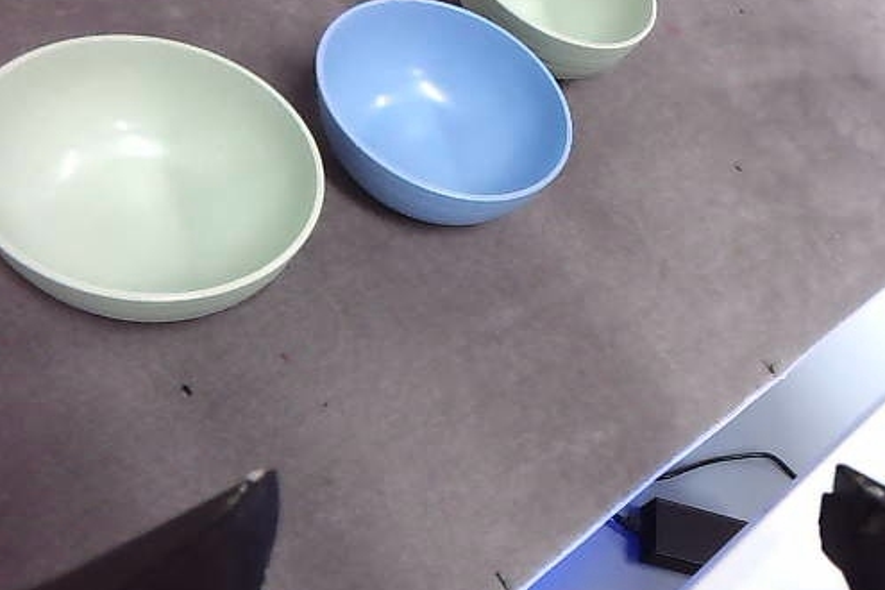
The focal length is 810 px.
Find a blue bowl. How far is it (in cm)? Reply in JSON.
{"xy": [438, 106], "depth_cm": 47.8}
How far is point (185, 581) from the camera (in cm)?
8.5
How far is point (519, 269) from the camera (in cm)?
45.6
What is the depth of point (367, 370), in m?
0.39
